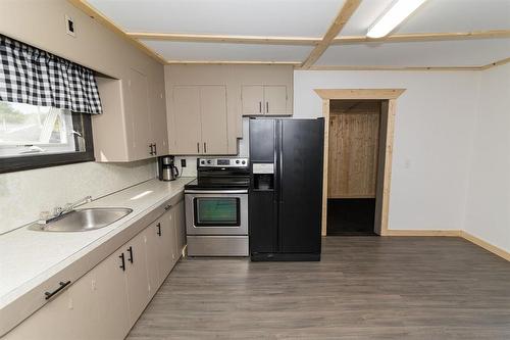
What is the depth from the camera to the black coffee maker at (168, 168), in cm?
338.7
